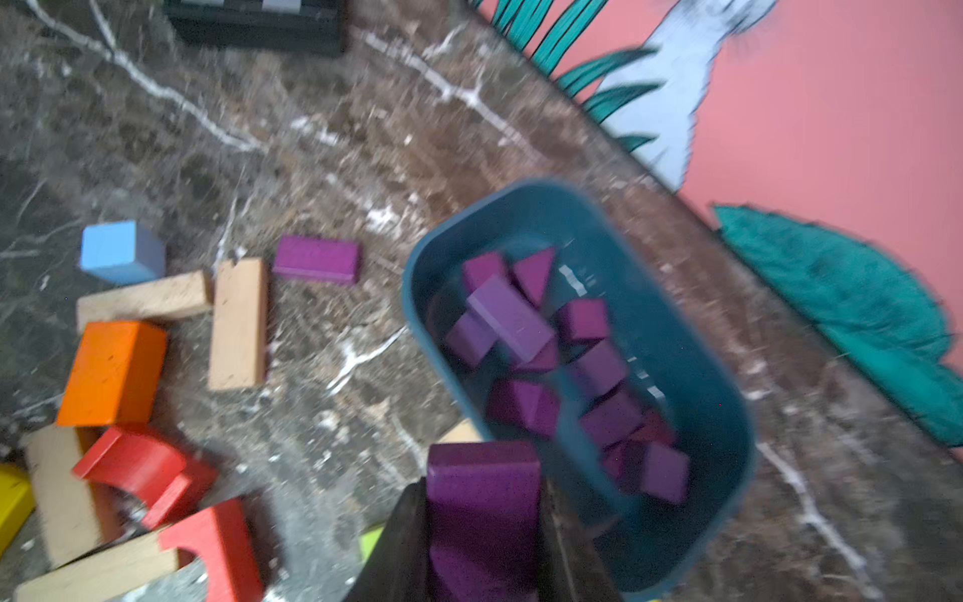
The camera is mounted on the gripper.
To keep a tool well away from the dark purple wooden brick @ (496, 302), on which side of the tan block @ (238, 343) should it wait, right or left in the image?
Left
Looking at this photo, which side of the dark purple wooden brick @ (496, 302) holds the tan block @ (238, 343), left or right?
Left
